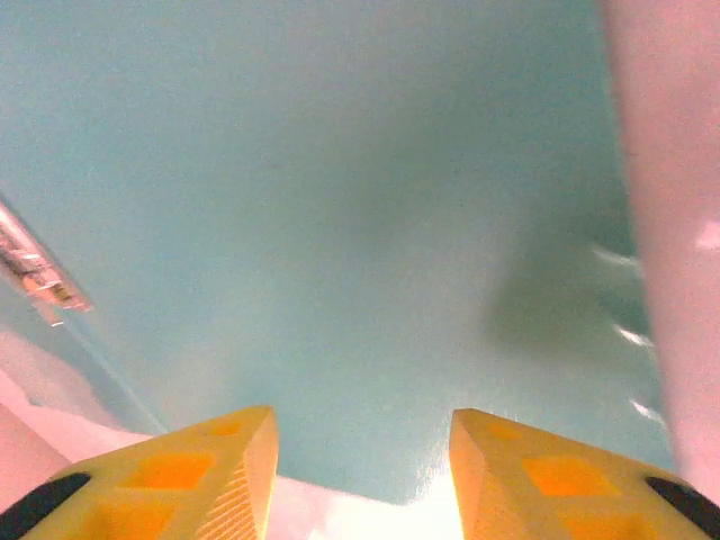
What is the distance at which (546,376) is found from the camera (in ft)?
0.337

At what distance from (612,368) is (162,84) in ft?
0.385

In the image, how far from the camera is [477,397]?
119 mm

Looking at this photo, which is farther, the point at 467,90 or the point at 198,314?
the point at 198,314

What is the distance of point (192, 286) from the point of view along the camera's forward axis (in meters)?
0.149

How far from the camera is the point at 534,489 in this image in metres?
0.061

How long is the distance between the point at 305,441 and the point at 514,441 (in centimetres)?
12.9

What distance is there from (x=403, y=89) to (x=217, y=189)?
5.8cm

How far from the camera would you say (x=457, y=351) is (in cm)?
11.1

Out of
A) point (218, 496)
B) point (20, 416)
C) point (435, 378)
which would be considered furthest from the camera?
point (20, 416)

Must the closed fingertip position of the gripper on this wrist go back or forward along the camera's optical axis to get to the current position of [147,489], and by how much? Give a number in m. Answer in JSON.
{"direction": "back", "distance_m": 0.034}

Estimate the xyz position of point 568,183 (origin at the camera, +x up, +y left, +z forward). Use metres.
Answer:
(0.015, -0.036, 0.074)

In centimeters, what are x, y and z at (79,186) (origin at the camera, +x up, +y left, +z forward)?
(2.7, 9.0, 14.2)

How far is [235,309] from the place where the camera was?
146 millimetres

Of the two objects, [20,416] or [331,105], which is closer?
[331,105]

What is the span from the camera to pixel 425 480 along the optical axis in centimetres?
16.1

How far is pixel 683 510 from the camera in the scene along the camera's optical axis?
0.185 feet

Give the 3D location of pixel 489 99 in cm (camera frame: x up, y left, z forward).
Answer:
(2.8, -2.1, 7.1)

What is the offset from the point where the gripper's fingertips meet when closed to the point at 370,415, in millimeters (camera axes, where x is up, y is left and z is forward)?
(-16, -3, 55)

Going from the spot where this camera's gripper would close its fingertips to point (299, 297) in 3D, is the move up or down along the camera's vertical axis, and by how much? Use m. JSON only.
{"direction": "up", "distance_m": 0.026}

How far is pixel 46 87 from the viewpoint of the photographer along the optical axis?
0.119m

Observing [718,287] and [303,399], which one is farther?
[303,399]

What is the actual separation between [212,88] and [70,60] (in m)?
0.044

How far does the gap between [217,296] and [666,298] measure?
122 millimetres

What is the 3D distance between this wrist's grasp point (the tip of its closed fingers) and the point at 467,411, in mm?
22

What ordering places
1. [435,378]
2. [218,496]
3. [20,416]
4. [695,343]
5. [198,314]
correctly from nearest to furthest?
[218,496] < [695,343] < [435,378] < [198,314] < [20,416]

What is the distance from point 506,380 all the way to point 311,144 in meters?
0.074
